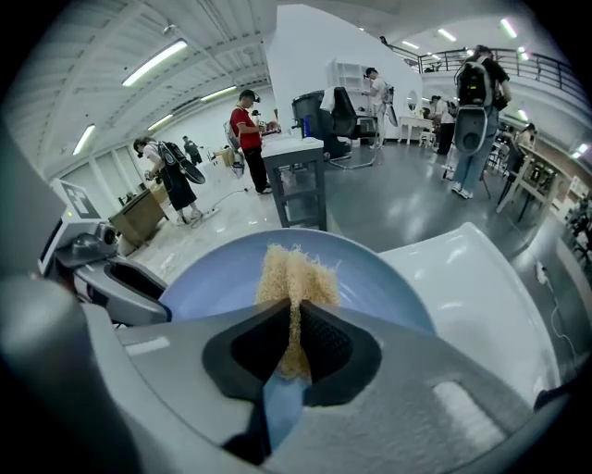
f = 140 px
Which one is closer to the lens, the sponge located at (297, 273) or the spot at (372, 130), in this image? sponge located at (297, 273)
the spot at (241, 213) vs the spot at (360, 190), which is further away spot at (241, 213)
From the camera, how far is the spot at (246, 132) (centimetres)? 134
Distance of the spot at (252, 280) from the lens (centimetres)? 15
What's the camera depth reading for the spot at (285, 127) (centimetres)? 208
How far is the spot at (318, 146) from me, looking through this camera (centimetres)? 82
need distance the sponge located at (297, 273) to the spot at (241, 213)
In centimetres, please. 195
